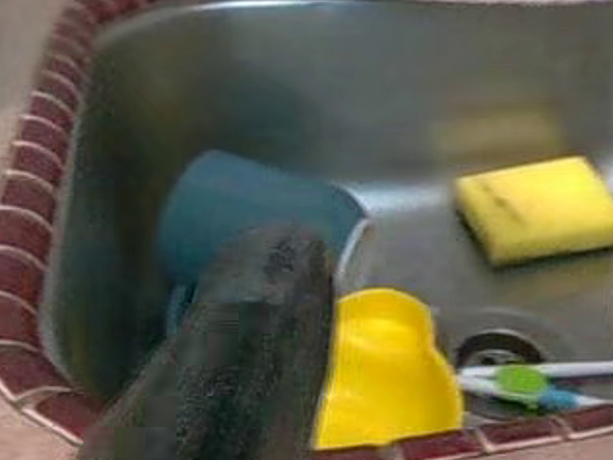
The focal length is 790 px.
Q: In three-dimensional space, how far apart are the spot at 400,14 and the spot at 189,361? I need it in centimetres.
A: 40.5 centimetres.
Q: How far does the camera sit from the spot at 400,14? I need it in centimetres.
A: 44.8 centimetres.
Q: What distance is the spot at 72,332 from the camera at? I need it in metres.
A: 0.239 metres.
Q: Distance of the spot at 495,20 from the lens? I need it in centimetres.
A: 45.7 centimetres.
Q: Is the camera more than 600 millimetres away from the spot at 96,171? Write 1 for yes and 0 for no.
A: 0
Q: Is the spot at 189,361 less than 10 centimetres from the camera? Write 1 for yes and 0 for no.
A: 1
